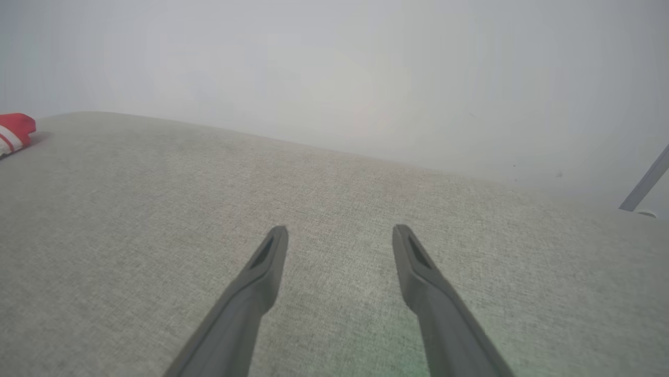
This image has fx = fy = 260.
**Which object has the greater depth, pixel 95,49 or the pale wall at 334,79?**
pixel 95,49

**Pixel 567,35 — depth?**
about 30.3 centimetres

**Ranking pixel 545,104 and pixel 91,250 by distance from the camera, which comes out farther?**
pixel 545,104

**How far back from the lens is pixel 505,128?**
about 38.5 centimetres

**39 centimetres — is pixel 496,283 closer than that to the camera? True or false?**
true

